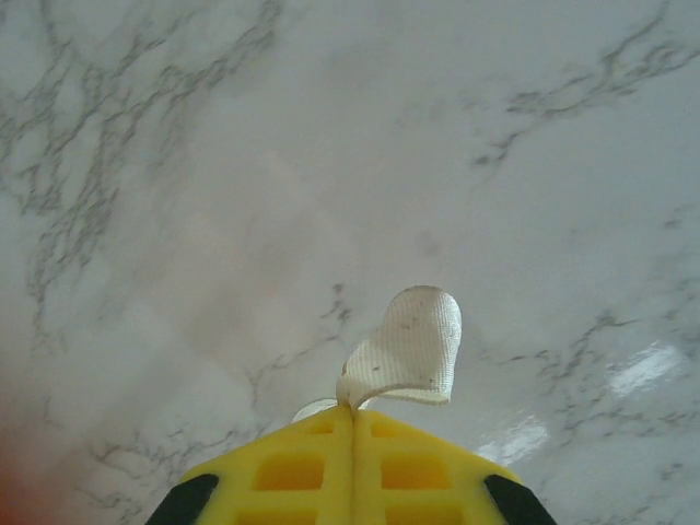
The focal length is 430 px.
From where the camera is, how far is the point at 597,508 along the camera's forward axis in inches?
6.29

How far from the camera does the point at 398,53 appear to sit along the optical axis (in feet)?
0.45

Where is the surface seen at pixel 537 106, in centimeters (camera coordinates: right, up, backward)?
(5.9, 5.0, -13.4)

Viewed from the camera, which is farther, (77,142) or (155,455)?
(155,455)

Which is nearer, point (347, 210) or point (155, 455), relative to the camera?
point (347, 210)

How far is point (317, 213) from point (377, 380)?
0.08 m

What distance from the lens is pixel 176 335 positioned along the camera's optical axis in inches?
6.96

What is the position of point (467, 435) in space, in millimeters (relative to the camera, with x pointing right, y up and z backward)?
(45, -65, -163)

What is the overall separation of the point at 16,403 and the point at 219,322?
11.7 centimetres

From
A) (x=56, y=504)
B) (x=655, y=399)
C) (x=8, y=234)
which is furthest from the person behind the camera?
(x=56, y=504)

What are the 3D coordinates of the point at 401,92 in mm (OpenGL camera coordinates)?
(17, 57, -141)

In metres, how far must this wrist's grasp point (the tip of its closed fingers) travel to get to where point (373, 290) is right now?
0.07

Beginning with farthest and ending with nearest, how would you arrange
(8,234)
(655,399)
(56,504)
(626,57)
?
1. (56,504)
2. (8,234)
3. (655,399)
4. (626,57)

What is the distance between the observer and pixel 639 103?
12.9cm

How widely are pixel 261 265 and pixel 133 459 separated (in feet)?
0.38

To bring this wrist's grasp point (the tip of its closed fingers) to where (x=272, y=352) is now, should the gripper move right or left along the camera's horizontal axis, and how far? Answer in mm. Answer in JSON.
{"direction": "left", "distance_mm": 31}

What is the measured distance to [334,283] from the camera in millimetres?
159

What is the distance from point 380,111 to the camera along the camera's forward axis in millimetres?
143

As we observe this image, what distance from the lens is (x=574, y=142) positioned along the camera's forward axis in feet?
0.44

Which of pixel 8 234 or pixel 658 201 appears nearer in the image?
pixel 658 201

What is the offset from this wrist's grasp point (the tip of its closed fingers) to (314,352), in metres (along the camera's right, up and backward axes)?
(-0.014, 0.002, -0.074)

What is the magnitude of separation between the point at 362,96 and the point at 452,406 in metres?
0.12

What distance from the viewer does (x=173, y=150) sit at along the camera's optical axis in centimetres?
15.9

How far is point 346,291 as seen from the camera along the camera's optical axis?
159 millimetres

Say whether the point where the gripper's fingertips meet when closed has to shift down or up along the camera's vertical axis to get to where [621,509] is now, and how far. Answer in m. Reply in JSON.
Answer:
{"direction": "down", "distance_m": 0.054}

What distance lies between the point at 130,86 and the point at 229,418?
0.14m

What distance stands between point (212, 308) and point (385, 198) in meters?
0.08
